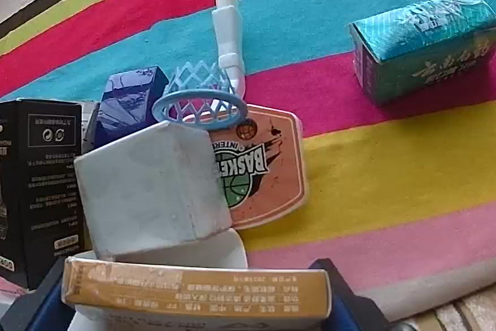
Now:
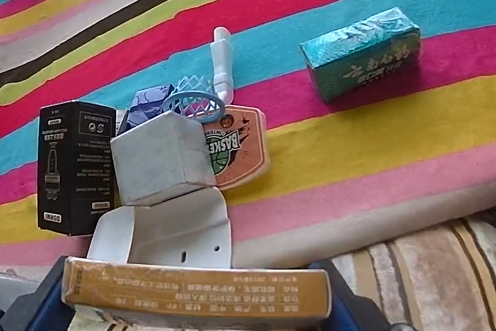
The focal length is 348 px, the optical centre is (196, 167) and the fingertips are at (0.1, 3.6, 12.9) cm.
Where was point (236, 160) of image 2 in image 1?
[262, 188]
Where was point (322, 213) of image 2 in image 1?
[382, 271]
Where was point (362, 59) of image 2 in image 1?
[439, 54]
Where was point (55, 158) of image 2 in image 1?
out of view
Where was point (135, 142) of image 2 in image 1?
[111, 167]
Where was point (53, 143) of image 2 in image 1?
out of view
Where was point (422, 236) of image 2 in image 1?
[494, 294]
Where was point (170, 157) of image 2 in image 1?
[169, 196]
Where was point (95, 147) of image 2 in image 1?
[53, 163]
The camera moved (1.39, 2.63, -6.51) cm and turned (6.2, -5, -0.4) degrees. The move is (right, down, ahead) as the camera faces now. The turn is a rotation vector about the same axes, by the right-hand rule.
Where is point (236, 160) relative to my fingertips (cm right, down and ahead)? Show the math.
In image 1: (262, 188)
Lens distortion: small
With the camera's turn undone = (262, 188) rotated by (-6.2, 5, 0.4) degrees = (295, 228)
Shift in y = 228 - 160 = 68 px
Pixels from centre = 228 - 167 = 61 px
Depth = (focal length * move down - pixels from centre * move ahead) / shift = (348 * 2.63 - 61 * (-6.51)) / 68 = (915.24 - (-397.11)) / 68 = 1312.35 / 68 = 19.3 cm
Right of the camera = (x - centre x) * depth / focal length = (236 - 196) * 19.3 / 348 = 2.2 cm
Down from the camera = (y - centre y) * depth / focal length = (160 - 167) * 19.3 / 348 = -0.4 cm
From the fingertips = (right, down, depth) - fingertips = (2.2, -0.4, 19.3) - (0.1, 3.6, 12.9) = (2.1, -4.0, 6.4) cm
Between the fingers? no
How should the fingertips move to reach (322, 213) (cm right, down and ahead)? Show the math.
In image 1: (382, 271)
Lens distortion: too large to triangulate
Depth ≈ 16.2 cm
Right of the camera ≈ 6.2 cm
Down from the camera ≈ 2.3 cm
From the fingertips = (right, down, depth) - fingertips = (6.2, 2.3, 16.2) - (0.1, 3.6, 12.9) = (6.1, -1.3, 3.3) cm
Between the fingers? no
